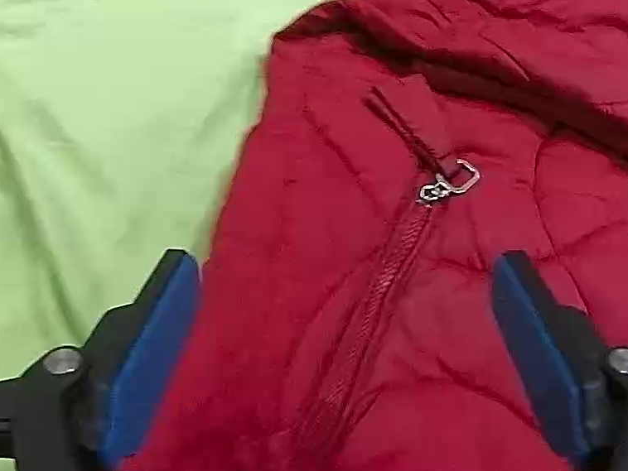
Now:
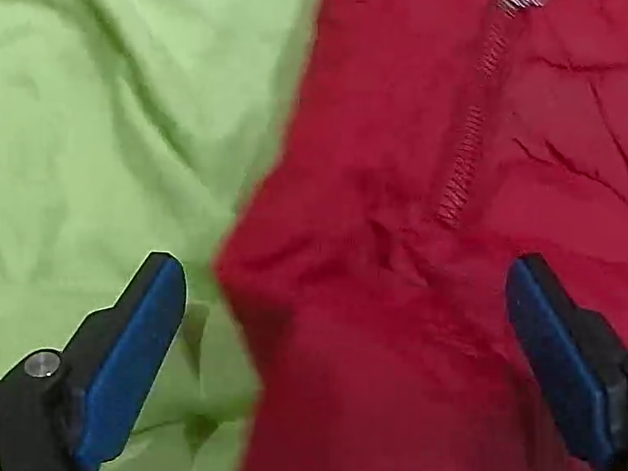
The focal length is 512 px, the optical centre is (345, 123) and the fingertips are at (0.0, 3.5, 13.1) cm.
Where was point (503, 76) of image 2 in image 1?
[402, 285]
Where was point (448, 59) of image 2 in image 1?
[347, 269]
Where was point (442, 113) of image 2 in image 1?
[327, 334]
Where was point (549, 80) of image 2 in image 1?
[454, 285]
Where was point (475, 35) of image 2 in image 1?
[381, 239]
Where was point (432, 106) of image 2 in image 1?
[319, 325]
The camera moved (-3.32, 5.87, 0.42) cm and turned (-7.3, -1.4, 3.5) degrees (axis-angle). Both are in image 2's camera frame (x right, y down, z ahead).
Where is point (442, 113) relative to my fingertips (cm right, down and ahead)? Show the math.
Same point in image 1: (327, 334)
Lens distortion: too large to triangulate
Depth ≈ 17.6 cm
Right of the camera = (x − centre x) × depth / focal length = (442 − 345) × 17.6 / 512 = 3.3 cm
Down from the camera = (y − centre y) × depth / focal length = (113 − 123) × 17.6 / 512 = -0.3 cm
Offset = (right, down, depth) − fingertips = (3.3, -0.3, 17.6) − (0.0, 3.5, 13.1) = (3.3, -3.8, 4.5) cm
If I closed now, would that point be between the fingertips? no
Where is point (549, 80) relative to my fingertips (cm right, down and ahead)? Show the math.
Same point in image 1: (454, 285)
Lens distortion: too large to triangulate
Depth ≈ 20.8 cm
Right of the camera ≈ 8.8 cm
Down from the camera ≈ -1.9 cm
Offset = (right, down, depth) − fingertips = (8.8, -1.9, 20.8) − (0.0, 3.5, 13.1) = (8.8, -5.4, 7.7) cm
If I closed now, would that point be between the fingertips? no
